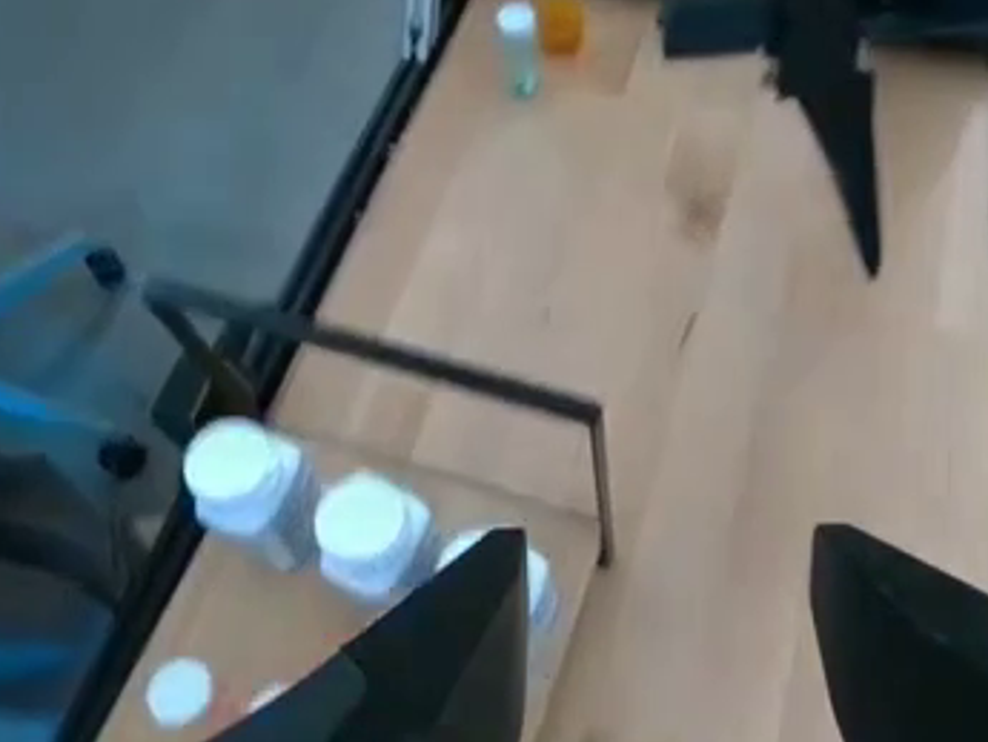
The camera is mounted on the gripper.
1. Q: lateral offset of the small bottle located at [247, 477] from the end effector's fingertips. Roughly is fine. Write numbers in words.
left sixteen centimetres
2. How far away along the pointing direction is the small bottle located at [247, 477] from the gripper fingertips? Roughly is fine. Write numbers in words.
twenty-eight centimetres
